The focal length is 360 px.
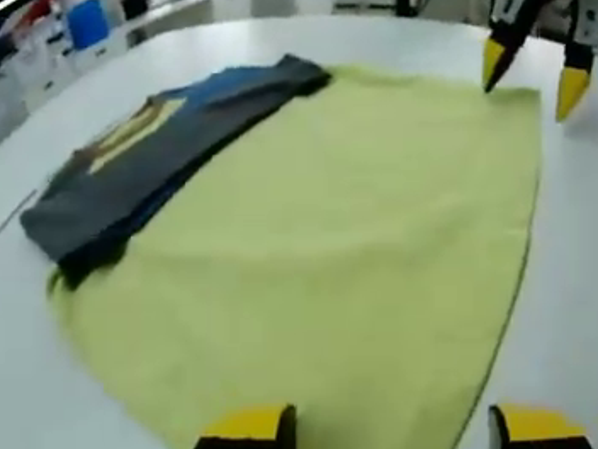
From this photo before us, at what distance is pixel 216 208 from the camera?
0.23 meters

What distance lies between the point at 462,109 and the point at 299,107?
0.14 m

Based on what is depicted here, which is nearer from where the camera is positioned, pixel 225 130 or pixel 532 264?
pixel 532 264

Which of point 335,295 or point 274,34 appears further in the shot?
point 274,34

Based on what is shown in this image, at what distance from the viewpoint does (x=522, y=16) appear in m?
0.23

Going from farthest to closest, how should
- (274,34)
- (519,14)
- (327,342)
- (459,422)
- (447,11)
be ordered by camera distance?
1. (447,11)
2. (274,34)
3. (519,14)
4. (327,342)
5. (459,422)

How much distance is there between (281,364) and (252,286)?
0.150ft

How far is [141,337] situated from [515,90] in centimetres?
36.2

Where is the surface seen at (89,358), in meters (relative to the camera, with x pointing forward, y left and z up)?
(0.164, 0.120, -0.066)

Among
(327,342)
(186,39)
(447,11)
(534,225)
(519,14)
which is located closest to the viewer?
(327,342)

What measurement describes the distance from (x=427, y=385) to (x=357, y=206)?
110 mm

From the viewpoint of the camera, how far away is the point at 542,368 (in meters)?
0.11

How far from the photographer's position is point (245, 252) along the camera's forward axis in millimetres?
194

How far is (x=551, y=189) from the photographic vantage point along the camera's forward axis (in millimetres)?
185

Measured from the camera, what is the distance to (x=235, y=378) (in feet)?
0.47

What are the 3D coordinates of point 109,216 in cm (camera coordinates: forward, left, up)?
(24.2, 14.2, 0.8)

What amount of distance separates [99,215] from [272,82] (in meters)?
0.21

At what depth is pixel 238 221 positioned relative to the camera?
0.21m

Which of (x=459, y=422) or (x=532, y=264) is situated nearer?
(x=459, y=422)

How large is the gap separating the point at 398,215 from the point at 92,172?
0.983 feet

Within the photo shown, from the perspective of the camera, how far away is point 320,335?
0.15 m

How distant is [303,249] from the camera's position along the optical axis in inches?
7.38

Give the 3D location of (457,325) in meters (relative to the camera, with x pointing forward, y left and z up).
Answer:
(0.137, -0.066, -0.043)
